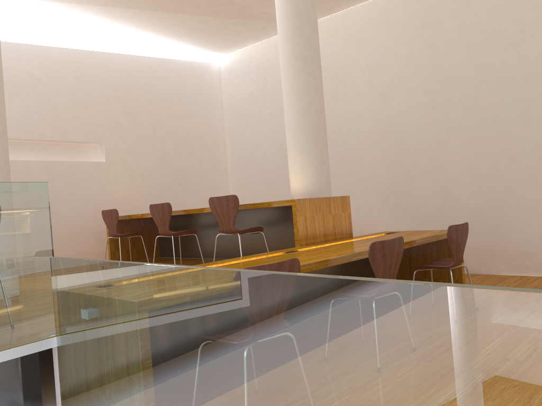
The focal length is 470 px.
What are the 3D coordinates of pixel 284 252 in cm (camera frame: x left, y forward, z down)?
(-10, 337, 35)

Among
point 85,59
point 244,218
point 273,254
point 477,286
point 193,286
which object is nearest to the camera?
point 477,286

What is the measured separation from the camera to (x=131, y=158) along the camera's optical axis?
22.3ft

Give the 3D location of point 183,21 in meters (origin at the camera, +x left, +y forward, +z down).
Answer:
(1.19, 6.44, -2.49)

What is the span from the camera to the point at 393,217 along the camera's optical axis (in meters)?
5.97

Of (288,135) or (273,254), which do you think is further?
(288,135)

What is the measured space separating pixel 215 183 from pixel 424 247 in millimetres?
4330

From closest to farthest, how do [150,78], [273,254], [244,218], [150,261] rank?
[273,254] < [244,218] < [150,261] < [150,78]

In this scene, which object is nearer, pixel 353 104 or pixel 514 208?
pixel 514 208

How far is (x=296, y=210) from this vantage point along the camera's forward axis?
148 inches

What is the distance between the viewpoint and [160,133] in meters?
7.18

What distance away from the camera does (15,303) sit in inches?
86.5

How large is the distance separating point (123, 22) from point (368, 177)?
12.8 ft

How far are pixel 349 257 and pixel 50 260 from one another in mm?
1674

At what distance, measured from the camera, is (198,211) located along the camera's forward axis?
4.63 m

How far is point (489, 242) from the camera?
5178 millimetres

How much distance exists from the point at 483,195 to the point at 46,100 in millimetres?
5409

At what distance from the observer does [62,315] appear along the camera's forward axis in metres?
2.24

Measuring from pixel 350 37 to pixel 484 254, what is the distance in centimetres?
326

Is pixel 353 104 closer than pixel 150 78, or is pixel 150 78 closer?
pixel 353 104

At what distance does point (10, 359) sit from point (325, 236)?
2.52m

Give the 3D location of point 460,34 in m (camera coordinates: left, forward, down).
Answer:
(-2.13, 5.29, -1.91)

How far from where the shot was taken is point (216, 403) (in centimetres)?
131
